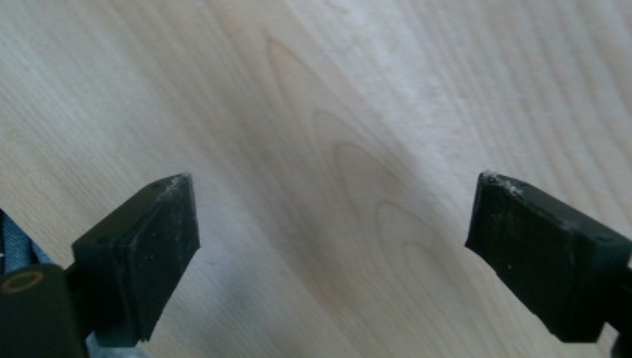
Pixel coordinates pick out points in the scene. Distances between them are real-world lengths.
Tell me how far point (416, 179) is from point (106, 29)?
0.428 feet

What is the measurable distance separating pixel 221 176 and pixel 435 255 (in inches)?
3.77

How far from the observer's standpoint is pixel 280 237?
0.136 meters

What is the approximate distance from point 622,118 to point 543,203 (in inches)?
3.65

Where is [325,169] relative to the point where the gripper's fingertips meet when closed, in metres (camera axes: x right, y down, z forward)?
(-0.005, -0.010, 0.017)

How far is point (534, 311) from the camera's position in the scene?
0.237 feet

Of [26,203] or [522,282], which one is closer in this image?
[522,282]

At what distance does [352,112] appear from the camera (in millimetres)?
125

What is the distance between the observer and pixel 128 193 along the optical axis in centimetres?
13.2

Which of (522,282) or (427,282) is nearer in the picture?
(522,282)

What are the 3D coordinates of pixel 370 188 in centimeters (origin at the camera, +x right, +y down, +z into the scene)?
(2.2, 0.4, 13.2)

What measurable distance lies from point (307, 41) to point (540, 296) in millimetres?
104

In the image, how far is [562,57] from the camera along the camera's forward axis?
12.1cm

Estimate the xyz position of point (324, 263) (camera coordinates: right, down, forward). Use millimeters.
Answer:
(4, 36, 139)

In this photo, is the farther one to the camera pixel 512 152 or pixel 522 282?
pixel 512 152

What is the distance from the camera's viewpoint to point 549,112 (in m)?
0.126

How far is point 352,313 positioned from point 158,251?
10.0cm

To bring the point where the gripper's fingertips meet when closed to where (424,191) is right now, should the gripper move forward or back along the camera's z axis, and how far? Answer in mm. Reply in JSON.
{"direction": "forward", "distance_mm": 20}

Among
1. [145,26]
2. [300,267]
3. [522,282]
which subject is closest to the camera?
[522,282]

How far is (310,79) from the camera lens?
4.80 inches

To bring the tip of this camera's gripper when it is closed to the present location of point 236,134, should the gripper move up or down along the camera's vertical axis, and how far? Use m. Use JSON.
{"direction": "up", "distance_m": 0.024}

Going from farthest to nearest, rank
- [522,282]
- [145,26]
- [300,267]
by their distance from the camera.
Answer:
[300,267], [145,26], [522,282]

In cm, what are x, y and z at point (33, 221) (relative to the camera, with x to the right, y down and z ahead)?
(-11.8, 1.8, 13.5)

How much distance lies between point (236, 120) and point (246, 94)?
1.0cm

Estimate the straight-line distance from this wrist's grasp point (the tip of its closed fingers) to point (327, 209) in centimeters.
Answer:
2.2

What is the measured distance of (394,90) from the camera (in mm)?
123

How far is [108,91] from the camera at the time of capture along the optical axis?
12.3 centimetres
